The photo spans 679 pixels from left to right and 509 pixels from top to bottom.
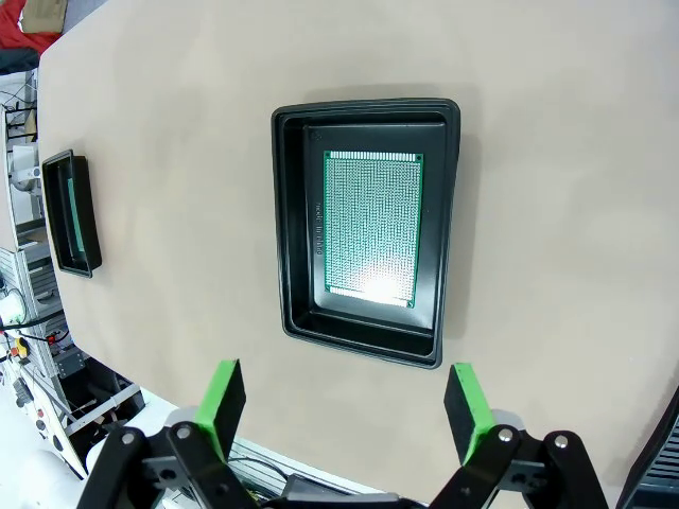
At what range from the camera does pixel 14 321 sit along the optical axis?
1.19m

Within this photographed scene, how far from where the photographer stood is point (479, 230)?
0.26 m

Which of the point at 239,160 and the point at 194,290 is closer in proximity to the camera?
the point at 239,160

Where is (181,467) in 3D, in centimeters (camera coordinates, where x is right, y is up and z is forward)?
(-3.9, -5.0, 7.8)

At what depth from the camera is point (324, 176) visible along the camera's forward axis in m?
0.30

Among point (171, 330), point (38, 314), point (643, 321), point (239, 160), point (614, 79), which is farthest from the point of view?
point (38, 314)

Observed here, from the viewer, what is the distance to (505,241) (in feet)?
0.83

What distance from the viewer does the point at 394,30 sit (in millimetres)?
241

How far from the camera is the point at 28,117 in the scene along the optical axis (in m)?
2.10

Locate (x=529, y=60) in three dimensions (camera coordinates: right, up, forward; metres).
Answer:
(0.129, 0.138, 0.208)

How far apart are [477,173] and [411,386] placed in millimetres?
189

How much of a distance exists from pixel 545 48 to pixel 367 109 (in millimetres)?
135

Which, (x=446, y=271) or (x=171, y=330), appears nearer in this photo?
(x=446, y=271)

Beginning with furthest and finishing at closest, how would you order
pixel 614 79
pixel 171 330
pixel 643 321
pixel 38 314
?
1. pixel 38 314
2. pixel 171 330
3. pixel 643 321
4. pixel 614 79

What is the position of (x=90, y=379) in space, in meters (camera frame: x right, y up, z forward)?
(-1.654, -0.759, 2.053)

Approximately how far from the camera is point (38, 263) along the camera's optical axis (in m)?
1.69

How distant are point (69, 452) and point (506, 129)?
2.20m

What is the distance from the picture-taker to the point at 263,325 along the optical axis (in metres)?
0.38

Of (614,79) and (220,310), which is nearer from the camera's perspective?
(614,79)

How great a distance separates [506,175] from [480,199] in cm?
2.6

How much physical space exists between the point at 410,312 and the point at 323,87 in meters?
0.19

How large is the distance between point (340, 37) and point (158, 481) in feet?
0.98

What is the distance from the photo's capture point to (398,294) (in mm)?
301
